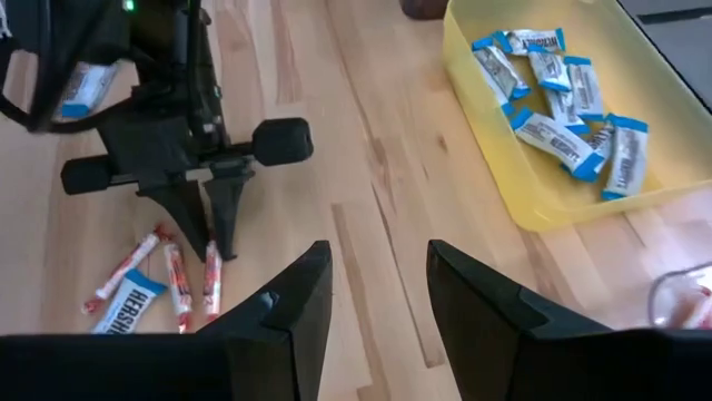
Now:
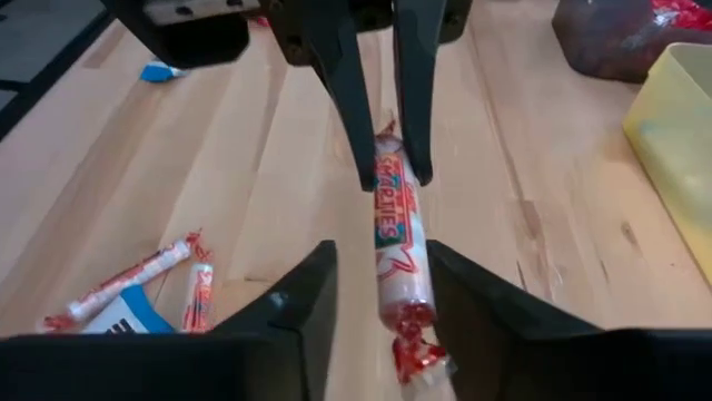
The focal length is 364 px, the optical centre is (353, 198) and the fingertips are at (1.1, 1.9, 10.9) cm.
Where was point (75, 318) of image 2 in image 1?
[102, 298]
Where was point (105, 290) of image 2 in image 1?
[113, 277]
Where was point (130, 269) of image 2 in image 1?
[124, 260]
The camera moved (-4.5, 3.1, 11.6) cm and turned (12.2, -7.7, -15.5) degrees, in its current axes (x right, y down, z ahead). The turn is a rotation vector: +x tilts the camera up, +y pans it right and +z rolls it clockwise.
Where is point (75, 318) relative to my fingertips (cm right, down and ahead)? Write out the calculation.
Same point in image 1: (102, 298)
Lens distortion: small
Without the rotation = (102, 298) rotated by (-12.2, 7.7, 15.5) degrees = (129, 309)
Parallax in x = 129 - 75 = 54 px
Pixels from centre = 129 - 353 = -224 px
Depth = (focal length * move right - pixels from centre * move ahead) / parallax = (364 * (-4.5) - (-224) * 11.6) / 54 = (-1638 - (-2598.4)) / 54 = 960.4 / 54 = 17.8 cm
Right of the camera: about -13.8 cm
Down from the camera: about 6.0 cm
Offset = (right, down, depth) - fingertips = (-13.8, 6.0, 17.8) - (1.1, 1.9, 10.9) = (-14.9, 4.1, 6.9) cm
If I closed now, would that point be between the fingertips? no
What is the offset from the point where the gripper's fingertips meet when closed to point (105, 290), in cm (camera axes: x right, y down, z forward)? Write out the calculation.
Same point in image 1: (113, 277)
Lens distortion: small
Without the rotation = (113, 277) rotated by (-12.2, 7.7, 15.5) degrees = (146, 292)
Parallax in x = 146 - 105 = 41 px
Pixels from centre = 146 - 353 = -207 px
Depth = (focal length * move right - pixels from centre * move ahead) / parallax = (364 * (-4.5) - (-207) * 11.6) / 41 = (-1638 - (-2401.2)) / 41 = 763.2 / 41 = 18.6 cm
Right of the camera: about -12.9 cm
Down from the camera: about 4.7 cm
Offset = (right, down, depth) - fingertips = (-12.9, 4.7, 18.6) - (1.1, 1.9, 10.9) = (-14.0, 2.8, 7.7) cm
If I closed now, would that point be between the fingertips? no
